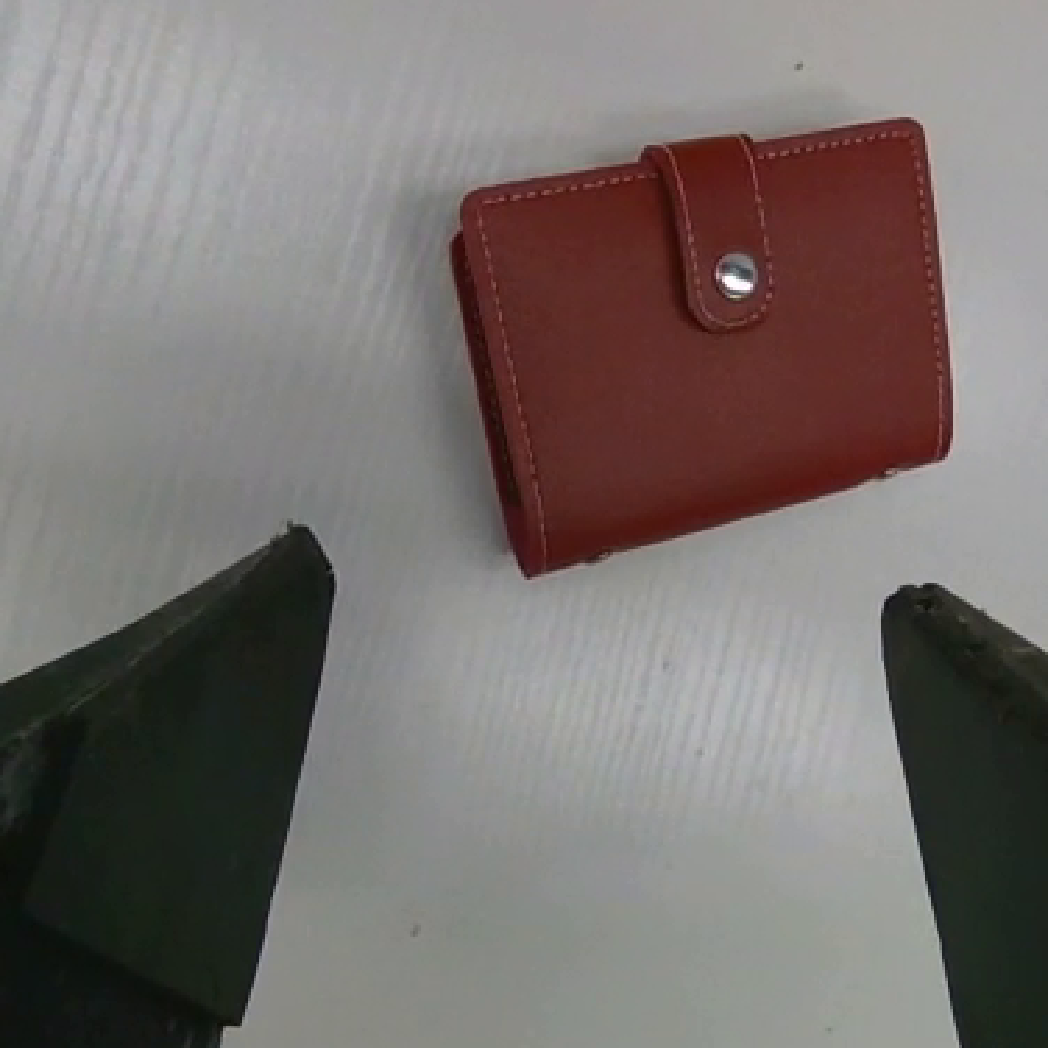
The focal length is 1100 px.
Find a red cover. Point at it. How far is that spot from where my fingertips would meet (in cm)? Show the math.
Where the fingertips would meet: at (601, 608), depth ≈ 14.9 cm
Red cover: at (661, 402), depth ≈ 22.1 cm
Ahead = object depth − fingertip depth = 22.1 − 14.9 = 7.2 cm
Right of the fingertips ≈ 0.9 cm
Down from the fingertips ≈ -3.2 cm
Total distance = √(ahead² + right² + down²) = √(7.2² + 0.9² + (-3.2)²) = 7.9 cm
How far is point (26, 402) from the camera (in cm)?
19.8
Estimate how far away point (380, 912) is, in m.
0.236
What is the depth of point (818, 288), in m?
0.230
